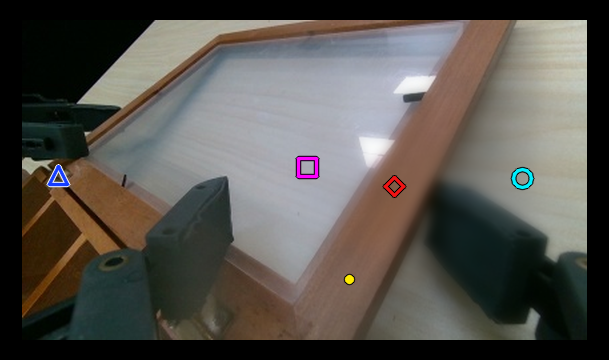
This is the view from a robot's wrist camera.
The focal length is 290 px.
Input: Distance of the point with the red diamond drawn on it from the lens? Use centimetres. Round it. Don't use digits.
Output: Eight centimetres
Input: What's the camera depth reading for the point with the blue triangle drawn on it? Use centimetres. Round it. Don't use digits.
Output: Nineteen centimetres
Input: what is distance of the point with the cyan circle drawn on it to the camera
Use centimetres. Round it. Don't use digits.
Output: Eleven centimetres
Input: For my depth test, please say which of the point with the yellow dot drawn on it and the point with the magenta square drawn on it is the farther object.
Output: The point with the magenta square drawn on it
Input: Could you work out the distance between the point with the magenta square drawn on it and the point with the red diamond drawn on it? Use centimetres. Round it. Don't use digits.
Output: Nine centimetres
